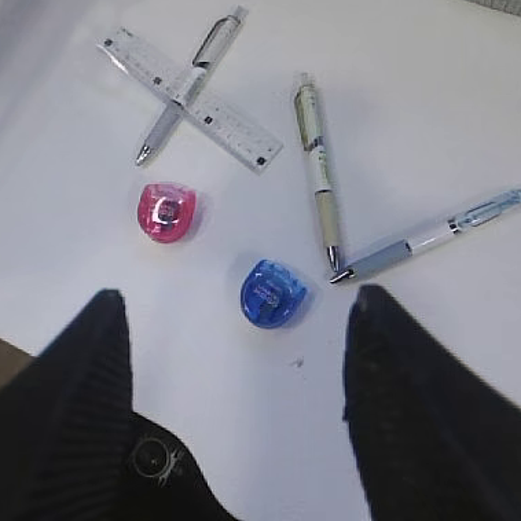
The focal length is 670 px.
Q1. In a mirrored copy of the camera image, which side of the pink sharpener seen at x=165, y=211 would the blue pencil sharpener seen at x=272, y=293 appear on: left or right?
[1] left
[2] right
A1. 1

Q2. If something were placed exactly halfway between the pink sharpener seen at x=165, y=211 and the blue pencil sharpener seen at x=272, y=293, would it appear to the left of the pink sharpener seen at x=165, y=211?
[1] no
[2] yes
A2. 1

